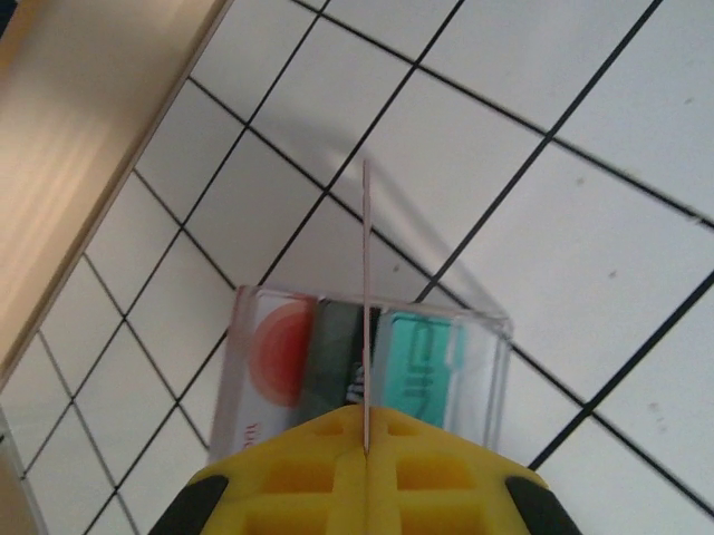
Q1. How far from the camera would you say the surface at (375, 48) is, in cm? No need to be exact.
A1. 30

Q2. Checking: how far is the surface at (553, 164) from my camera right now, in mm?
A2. 233

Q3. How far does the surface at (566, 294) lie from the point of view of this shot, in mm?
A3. 221

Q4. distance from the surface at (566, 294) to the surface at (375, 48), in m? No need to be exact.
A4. 0.20

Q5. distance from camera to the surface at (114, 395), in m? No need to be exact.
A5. 0.38

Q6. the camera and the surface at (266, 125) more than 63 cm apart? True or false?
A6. false

